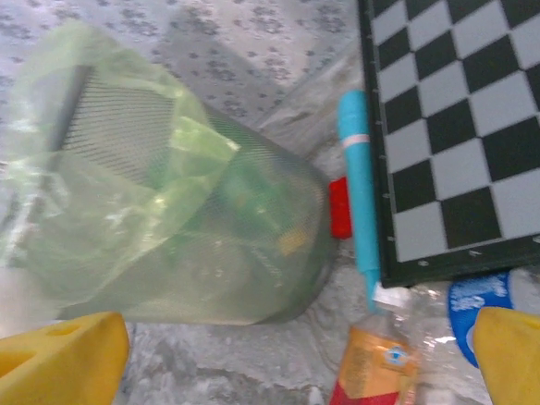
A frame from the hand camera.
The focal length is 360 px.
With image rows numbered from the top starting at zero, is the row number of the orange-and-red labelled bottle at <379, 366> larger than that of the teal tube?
yes
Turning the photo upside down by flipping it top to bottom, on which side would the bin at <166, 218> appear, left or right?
left
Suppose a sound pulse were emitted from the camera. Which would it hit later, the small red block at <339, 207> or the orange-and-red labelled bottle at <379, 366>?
the small red block
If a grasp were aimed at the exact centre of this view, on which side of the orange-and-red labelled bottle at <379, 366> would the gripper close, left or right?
left
